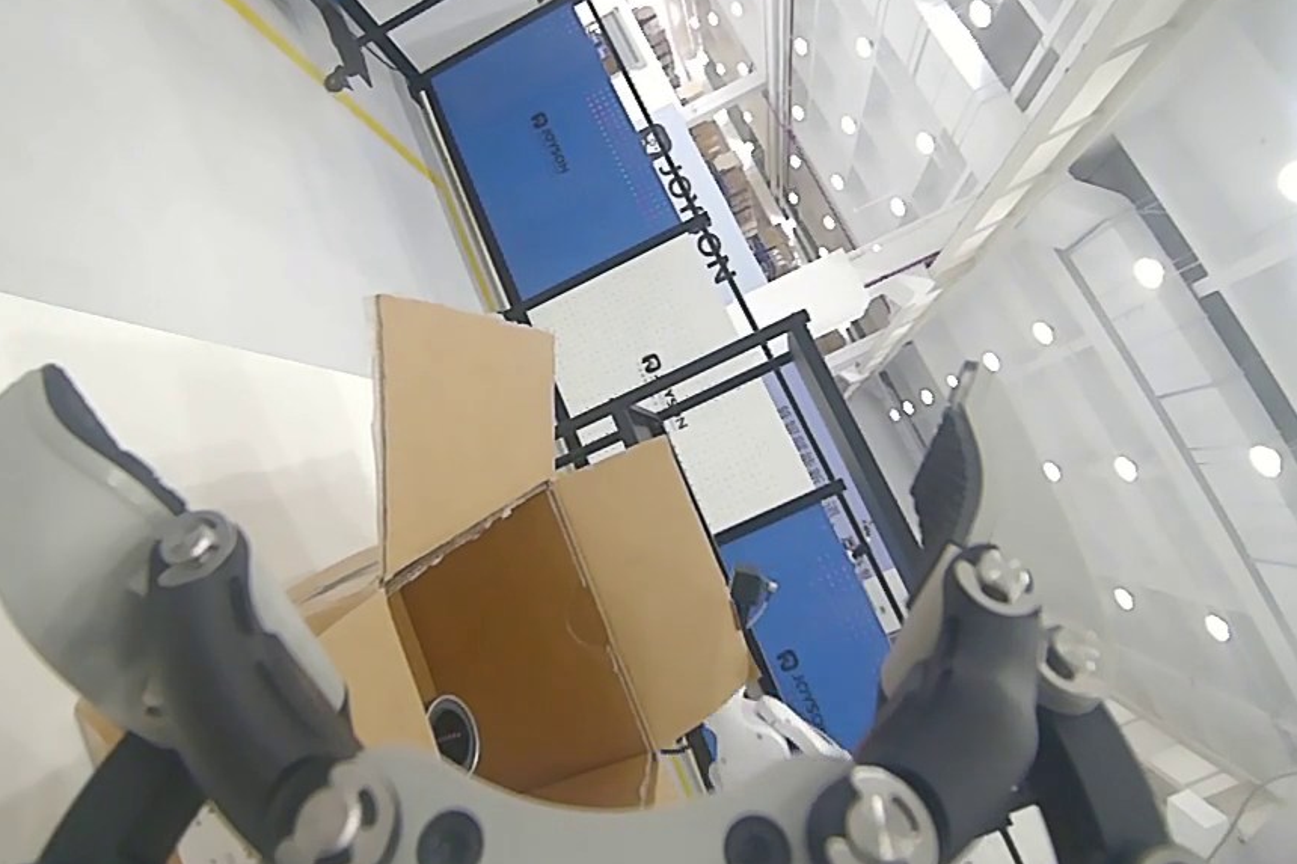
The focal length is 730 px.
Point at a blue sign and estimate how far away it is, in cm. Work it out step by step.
Position in the image: (551, 153)
Edges: (473, 184), (624, 112)
Size in pixels = sqrt((624 - 473)^2 + (184 - 112)^2) = 167 px
Actual size: about 84.9 cm
Depth = focal length * actual size / size in pixels = 730 * 84.9 / 167 = 371.1 cm
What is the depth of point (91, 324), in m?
0.414
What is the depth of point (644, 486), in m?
0.622
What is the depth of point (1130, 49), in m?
4.257
